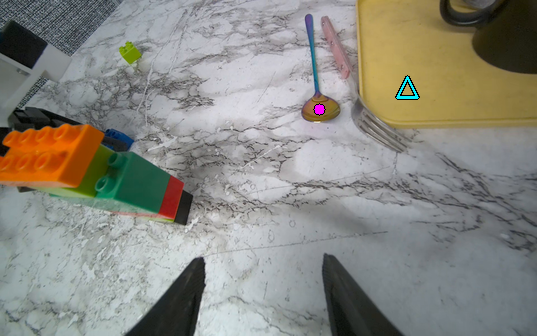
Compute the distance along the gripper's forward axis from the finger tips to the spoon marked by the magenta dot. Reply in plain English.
About 13.8 centimetres along the axis.
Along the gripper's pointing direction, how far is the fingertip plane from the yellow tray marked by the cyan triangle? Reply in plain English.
14.8 centimetres or so.
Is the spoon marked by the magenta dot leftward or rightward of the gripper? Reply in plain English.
Right.
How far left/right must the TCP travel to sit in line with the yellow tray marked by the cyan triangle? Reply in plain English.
Around 15.1 centimetres right.
